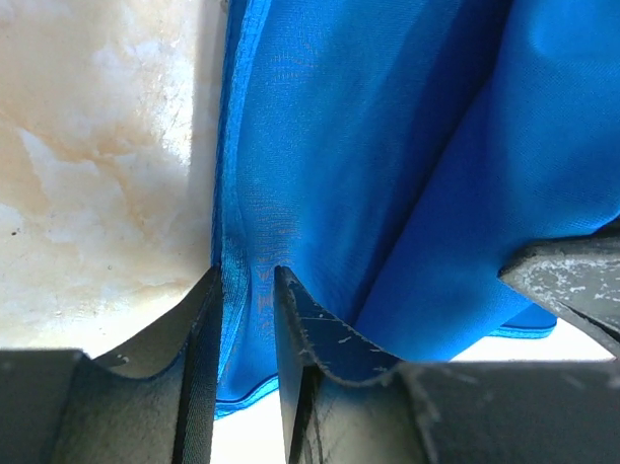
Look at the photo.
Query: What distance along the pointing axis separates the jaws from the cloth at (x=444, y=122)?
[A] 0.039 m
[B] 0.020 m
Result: A
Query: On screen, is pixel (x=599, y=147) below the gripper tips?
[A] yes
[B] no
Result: B
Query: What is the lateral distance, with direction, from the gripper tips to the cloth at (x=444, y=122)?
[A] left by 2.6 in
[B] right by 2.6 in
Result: B
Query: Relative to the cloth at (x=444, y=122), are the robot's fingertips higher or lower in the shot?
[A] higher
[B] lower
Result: B
